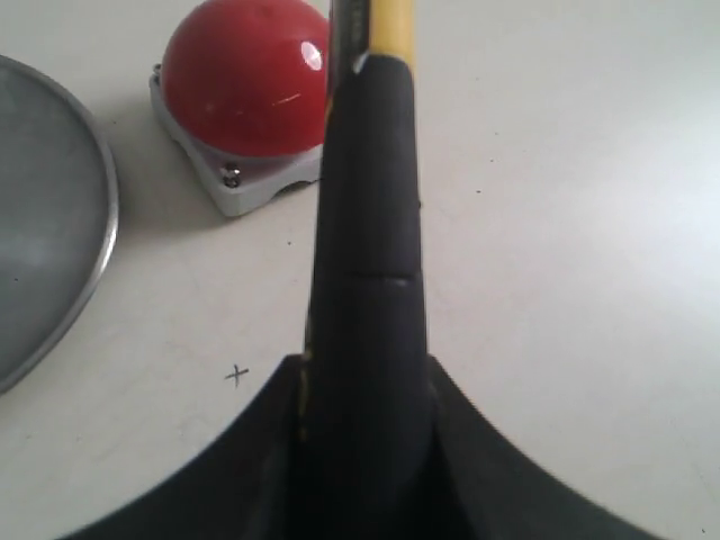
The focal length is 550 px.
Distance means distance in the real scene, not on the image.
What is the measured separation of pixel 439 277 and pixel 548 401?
0.076 m

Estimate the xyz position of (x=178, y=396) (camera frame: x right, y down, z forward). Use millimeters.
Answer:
(-77, 65, 238)

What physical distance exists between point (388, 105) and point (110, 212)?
0.195 m

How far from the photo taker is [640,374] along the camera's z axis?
270mm

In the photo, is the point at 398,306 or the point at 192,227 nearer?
the point at 398,306

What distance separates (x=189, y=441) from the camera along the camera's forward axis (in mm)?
231

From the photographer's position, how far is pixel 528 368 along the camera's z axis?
26.4cm

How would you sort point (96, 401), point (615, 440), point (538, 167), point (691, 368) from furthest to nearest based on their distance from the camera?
point (538, 167) → point (691, 368) → point (615, 440) → point (96, 401)

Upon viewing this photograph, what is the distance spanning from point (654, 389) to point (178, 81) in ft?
0.865

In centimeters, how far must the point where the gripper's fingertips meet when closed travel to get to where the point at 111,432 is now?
15.6

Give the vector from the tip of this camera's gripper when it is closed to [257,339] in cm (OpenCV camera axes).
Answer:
(-4.8, 1.1, 13.4)

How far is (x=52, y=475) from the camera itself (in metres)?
0.219

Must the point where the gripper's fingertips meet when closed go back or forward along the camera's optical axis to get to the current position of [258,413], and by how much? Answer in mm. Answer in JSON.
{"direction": "back", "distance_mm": 35}

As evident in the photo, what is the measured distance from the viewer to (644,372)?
270mm

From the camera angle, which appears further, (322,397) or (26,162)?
(26,162)

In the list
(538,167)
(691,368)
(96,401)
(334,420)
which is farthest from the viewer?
(538,167)

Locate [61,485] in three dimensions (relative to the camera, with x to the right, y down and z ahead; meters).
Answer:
(-0.116, 0.094, 0.218)

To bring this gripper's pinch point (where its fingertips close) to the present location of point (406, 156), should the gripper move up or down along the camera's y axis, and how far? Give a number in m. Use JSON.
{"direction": "up", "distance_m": 0.047}

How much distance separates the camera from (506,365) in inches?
10.36

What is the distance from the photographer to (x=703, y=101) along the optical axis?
36.0 cm

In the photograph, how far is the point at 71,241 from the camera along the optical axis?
255mm

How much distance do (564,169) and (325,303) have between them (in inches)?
10.61

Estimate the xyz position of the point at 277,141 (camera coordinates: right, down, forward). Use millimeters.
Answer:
(-36, -46, 247)

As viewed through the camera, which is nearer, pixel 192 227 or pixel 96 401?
pixel 96 401

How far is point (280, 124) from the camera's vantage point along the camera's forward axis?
0.799ft

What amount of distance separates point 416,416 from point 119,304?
0.207m

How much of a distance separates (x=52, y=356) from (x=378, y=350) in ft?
0.683
